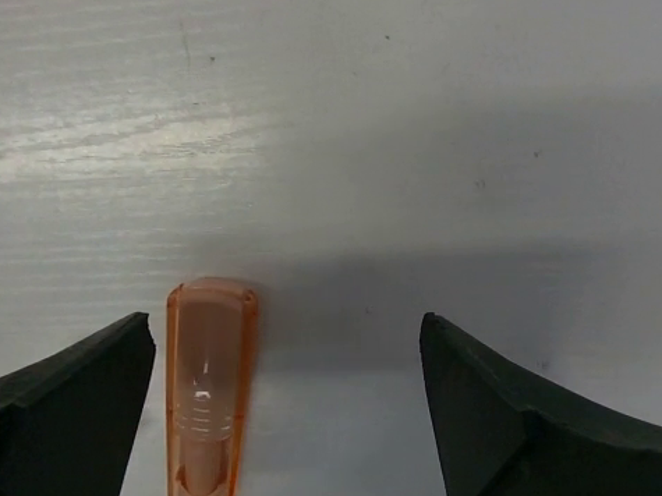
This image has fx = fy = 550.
By how much does the camera's distance to point column 25, row 192 exceed its distance to point column 448, row 463? Give it in centimetres. Write numbers in words. Answer: Four centimetres.
So how far away from us is point column 630, row 360 in this picture? Give it in centimetres. Write numbers in words. Answer: Eighteen centimetres.
For this image, determine the depth of the salmon eraser at column 211, row 403. Give it in centimetres. Write numbers in words. Answer: Sixteen centimetres.
What distance is point column 191, row 55 from the camera at? Give it in centimetres. Write numbers in words. Answer: Sixteen centimetres.
How far is point column 190, row 174 from where the picture was taken? Give it in centimetres. Write numbers in words. Answer: Seventeen centimetres.
Depth of point column 264, row 64 from the viewer? Give it in centimetres. Write numbers in words. Answer: Sixteen centimetres.
Where along the depth axis is point column 170, row 2, counting from the camera? Give it in centimetres. Write numbers in words. Answer: Sixteen centimetres.
